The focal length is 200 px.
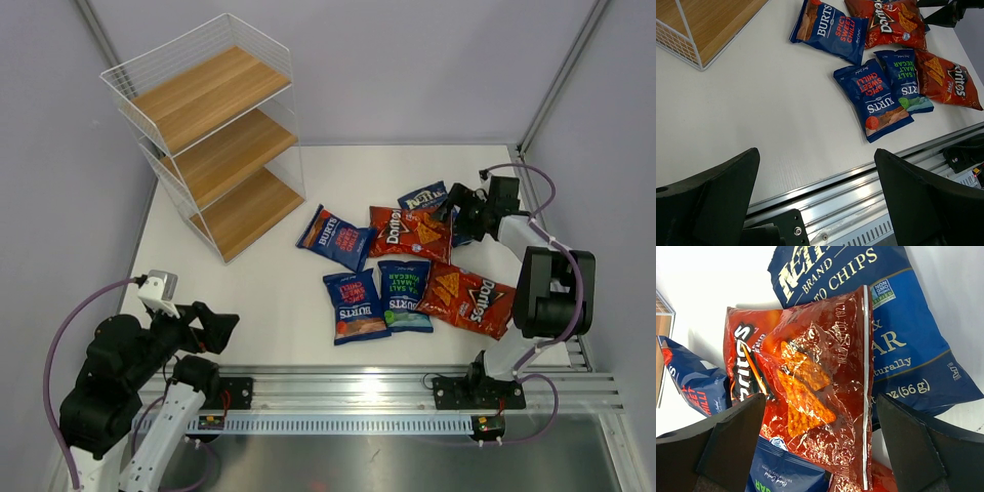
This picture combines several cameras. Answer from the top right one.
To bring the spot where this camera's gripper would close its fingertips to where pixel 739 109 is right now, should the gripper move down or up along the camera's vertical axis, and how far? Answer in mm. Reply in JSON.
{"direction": "up", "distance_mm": 49}

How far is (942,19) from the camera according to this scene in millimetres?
565

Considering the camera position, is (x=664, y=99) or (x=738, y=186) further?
(x=664, y=99)

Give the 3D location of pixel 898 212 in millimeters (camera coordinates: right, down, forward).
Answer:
(41, 47, 105)

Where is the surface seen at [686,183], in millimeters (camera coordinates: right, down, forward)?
(-53, 23, 78)

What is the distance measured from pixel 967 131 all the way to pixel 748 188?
2.222ft

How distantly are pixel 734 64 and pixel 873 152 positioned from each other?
35.6 centimetres

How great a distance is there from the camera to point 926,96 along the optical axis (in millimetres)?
545

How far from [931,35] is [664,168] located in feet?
2.69

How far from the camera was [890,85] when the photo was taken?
1.665ft

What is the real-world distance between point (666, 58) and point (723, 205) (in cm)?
39.8

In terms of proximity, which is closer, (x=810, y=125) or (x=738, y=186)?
(x=738, y=186)

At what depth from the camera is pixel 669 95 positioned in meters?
0.35

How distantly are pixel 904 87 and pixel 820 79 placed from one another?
213 mm

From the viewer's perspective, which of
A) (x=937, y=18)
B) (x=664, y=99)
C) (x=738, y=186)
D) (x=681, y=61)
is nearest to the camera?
(x=738, y=186)

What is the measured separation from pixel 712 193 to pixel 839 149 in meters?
0.36

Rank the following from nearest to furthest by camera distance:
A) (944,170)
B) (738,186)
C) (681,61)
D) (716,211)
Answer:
(716,211) → (738,186) → (681,61) → (944,170)

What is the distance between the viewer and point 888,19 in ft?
1.77

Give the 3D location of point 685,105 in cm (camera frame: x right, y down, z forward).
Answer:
(-24.1, -3.4, 35.2)

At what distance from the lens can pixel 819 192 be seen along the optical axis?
0.39 m

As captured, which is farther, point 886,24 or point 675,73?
point 886,24

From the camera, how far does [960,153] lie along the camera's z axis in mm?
537

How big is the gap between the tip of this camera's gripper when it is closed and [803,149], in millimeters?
257

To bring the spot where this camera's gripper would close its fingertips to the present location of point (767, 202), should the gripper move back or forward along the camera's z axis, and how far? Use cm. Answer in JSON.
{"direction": "forward", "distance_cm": 20.2}

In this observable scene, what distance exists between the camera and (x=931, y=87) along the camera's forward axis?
1.741 feet

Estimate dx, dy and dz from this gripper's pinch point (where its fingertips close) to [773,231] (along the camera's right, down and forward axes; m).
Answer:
(-0.053, 0.103, 0.079)

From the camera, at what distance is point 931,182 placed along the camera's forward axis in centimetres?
8.0
